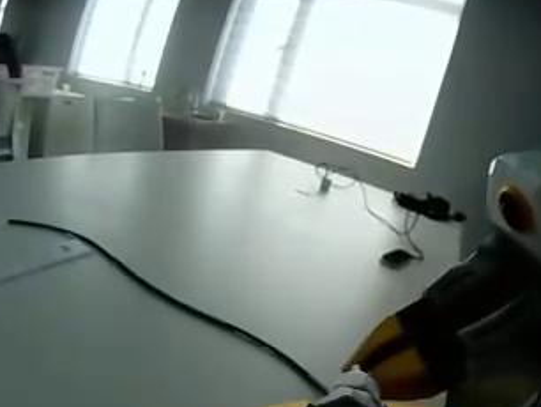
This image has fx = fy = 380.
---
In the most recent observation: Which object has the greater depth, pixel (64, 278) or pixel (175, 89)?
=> pixel (175, 89)
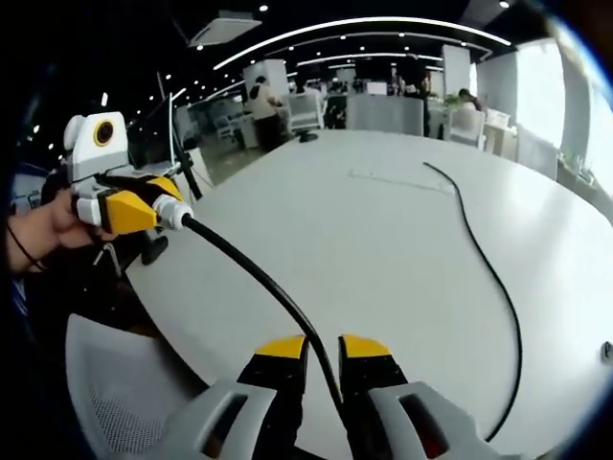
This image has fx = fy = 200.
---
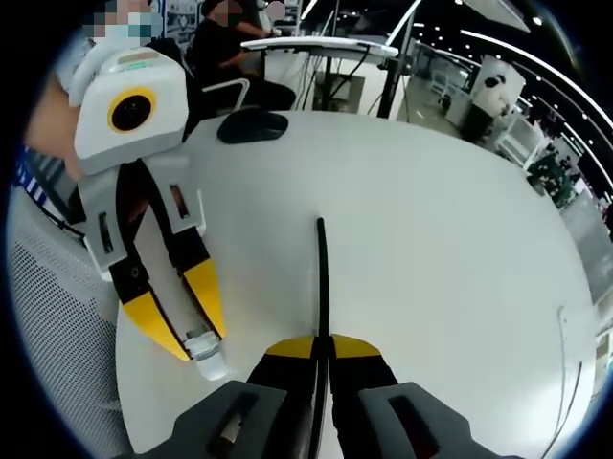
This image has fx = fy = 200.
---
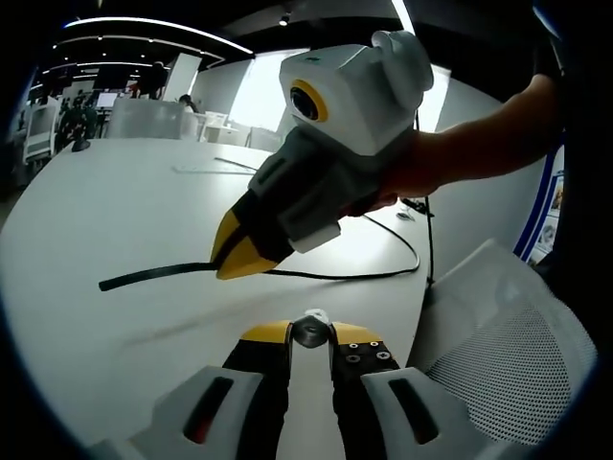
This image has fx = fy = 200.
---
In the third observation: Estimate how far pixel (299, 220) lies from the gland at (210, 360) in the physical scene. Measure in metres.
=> 0.13 m
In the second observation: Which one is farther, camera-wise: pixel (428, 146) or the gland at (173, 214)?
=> pixel (428, 146)
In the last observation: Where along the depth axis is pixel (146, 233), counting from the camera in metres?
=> 0.19 m
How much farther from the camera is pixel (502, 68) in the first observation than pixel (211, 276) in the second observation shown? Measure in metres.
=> 1.55 m
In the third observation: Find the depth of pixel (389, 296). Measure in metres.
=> 0.14 m
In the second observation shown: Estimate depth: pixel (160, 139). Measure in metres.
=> 0.48 m
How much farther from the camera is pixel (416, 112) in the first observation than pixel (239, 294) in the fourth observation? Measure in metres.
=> 2.09 m
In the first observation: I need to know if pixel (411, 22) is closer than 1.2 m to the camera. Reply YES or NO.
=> NO
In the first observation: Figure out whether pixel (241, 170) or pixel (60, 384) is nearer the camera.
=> pixel (60, 384)
